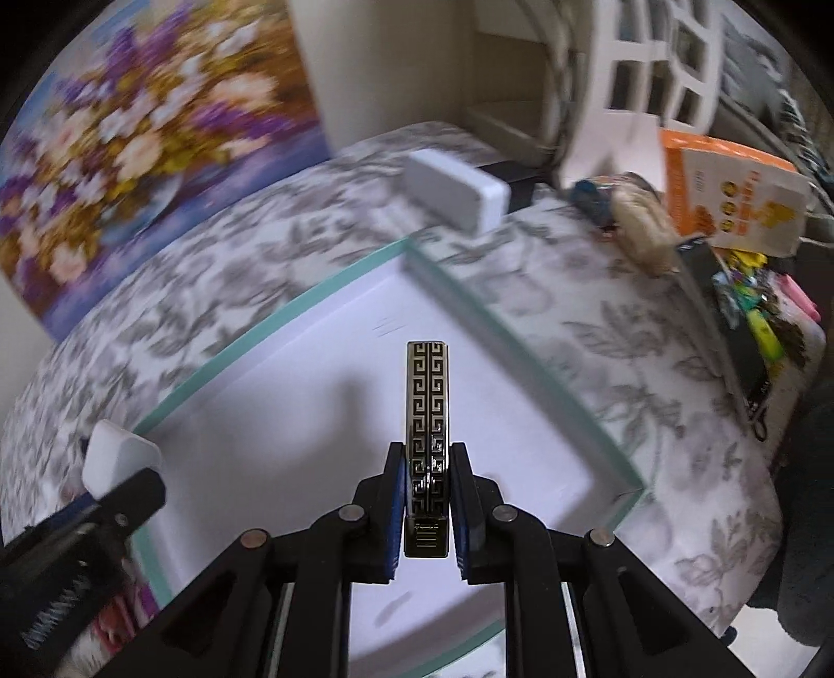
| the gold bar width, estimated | 1.5 centimeters. |
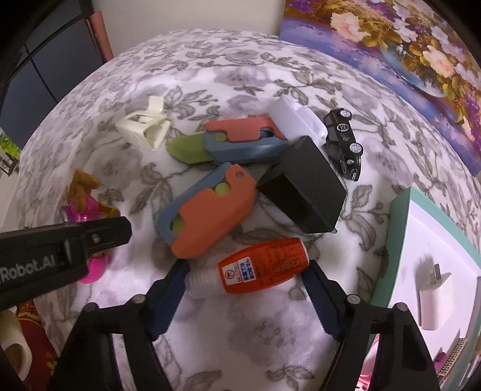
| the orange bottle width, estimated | 2.5 centimeters. |
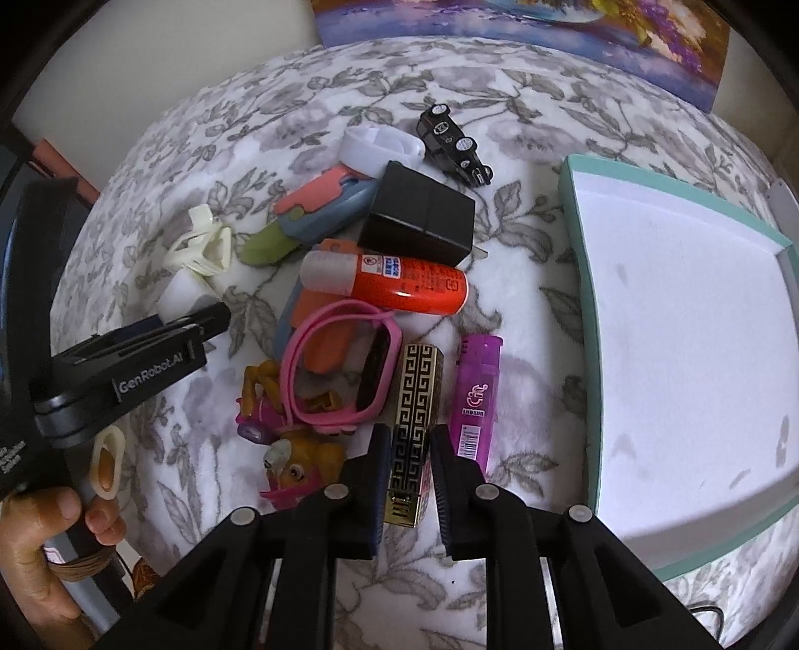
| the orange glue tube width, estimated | 2.3 centimeters. |
